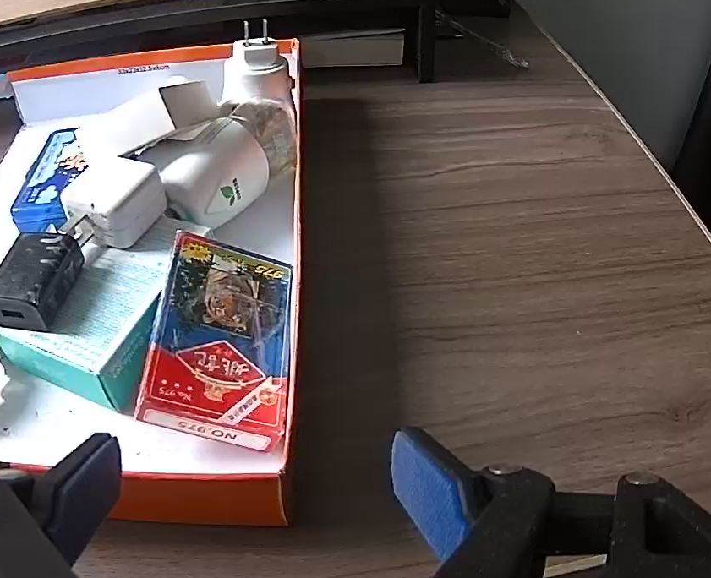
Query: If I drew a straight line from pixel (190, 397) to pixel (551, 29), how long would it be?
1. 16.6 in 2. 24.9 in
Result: 2.
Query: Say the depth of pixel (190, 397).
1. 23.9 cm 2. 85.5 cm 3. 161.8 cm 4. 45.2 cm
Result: 1.
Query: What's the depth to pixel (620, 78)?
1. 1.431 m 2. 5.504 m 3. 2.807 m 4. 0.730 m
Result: 4.
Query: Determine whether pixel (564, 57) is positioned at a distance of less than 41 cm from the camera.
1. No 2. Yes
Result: 1.
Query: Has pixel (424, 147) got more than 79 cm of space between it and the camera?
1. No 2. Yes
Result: 1.
